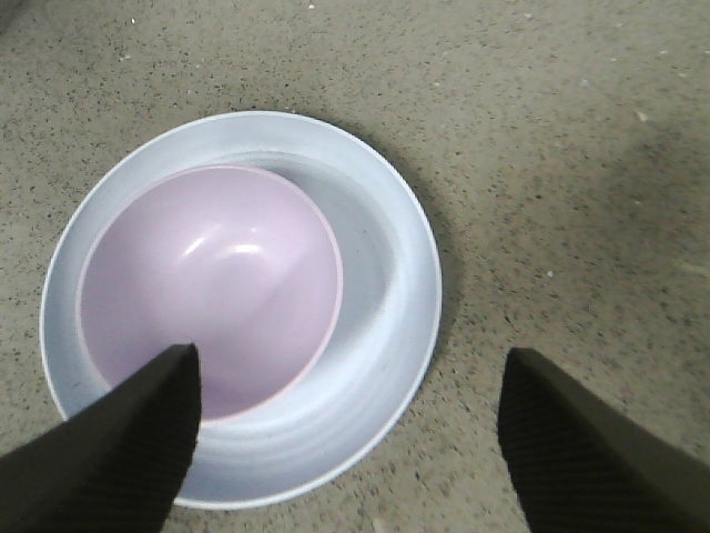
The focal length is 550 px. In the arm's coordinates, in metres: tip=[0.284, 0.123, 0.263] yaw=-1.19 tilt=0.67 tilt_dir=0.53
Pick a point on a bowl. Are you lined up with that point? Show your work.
Bowl: at (220, 261)
Spot straight below the gripper: (386, 400)
Gap right in the picture: about -0.099 m
Gap up in the picture: about 0.079 m
Picture right, in the arm's axes = (cos(yaw), sin(yaw)) = (cos(-1.19), sin(-1.19)) = (0.372, -0.928)
Picture up, in the arm's axes = (-sin(yaw), cos(yaw)) = (0.928, 0.372)
Move = gap right * picture right + gap up * picture up = -0.099 * (0.372, -0.928) + 0.079 * (0.928, 0.372) = (0.036, 0.121) m
Goal = tip + move = (0.284, 0.123) + (0.036, 0.121) = (0.320, 0.244) m
Length of the move = sqrt(0.036^2 + 0.121^2) = 0.126 m
Lined up (within 0.02 m)? 0.126 >= 0.02, so no
